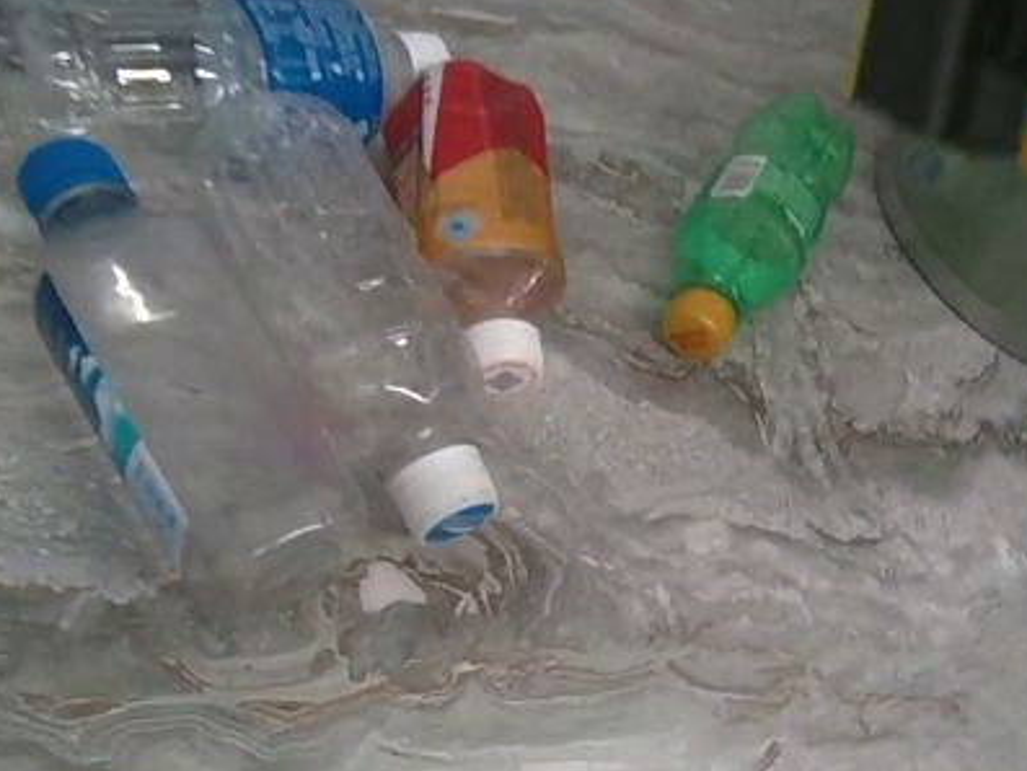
Prompt: Turn the photo upside down with a half-turn. Is the blue cap at x=65, y=166 then to the left or right of the green bottle at x=748, y=231?
Response: right

Prompt: Would the green bottle at x=748, y=231 need a longer hook than the blue-labelled bottle at x=192, y=399 to pull it in to the camera?
Response: yes

Prompt: With pixel rows counted downward from the top edge, which has the smaller row number, the green bottle at x=748, y=231 or the blue-labelled bottle at x=192, y=399?
Response: the green bottle

Prompt: Trimming the image upward from its lower edge, which of the blue-labelled bottle at x=192, y=399 or the green bottle at x=748, y=231 is the first to be trimmed off?
Response: the blue-labelled bottle

Prompt: Quick one: tapping the green bottle at x=748, y=231 to move it farther from the blue-labelled bottle at x=192, y=399. left or right side, as seen in the image?
Response: left

